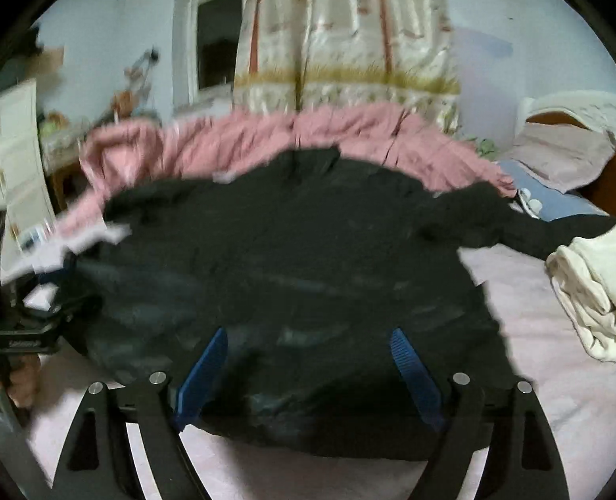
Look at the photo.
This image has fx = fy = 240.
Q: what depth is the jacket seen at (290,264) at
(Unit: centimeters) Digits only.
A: 25.6
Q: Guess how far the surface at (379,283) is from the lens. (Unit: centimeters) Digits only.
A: 22.7
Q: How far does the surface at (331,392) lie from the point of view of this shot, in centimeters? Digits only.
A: 13.0
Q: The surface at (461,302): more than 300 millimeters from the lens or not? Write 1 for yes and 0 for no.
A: 0
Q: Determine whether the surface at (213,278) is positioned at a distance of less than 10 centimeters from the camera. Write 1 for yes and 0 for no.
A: 0
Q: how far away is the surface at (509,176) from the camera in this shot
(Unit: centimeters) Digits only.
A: 45.8
